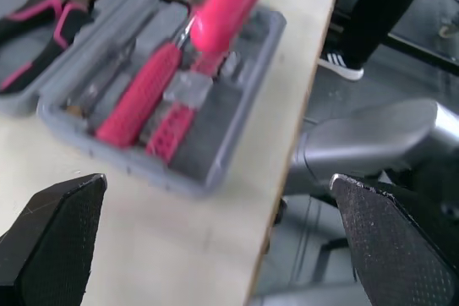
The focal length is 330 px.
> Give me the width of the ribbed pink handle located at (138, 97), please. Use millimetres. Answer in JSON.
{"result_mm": 23}
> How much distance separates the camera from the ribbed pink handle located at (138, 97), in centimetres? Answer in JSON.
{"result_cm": 21.9}
